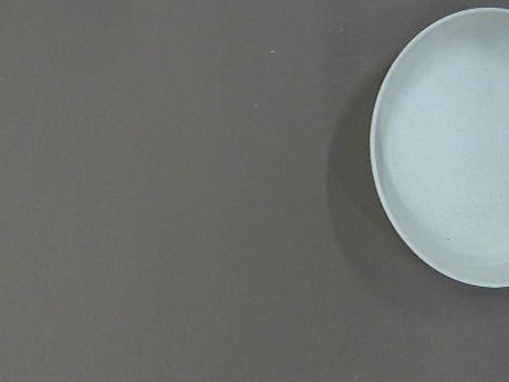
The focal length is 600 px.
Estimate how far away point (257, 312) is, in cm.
40.0
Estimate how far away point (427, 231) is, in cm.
43.4
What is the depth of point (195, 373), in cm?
38.7
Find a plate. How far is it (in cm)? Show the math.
Pixel: (491, 147)
Edges: (490, 8), (490, 287)
Size in the image = 287 - 8 = 279 px
Real size ~ 20.3 cm
Distance from the camera = focal length * real size / size in the image = 600 * 20.3 / 279 = 43.7 cm
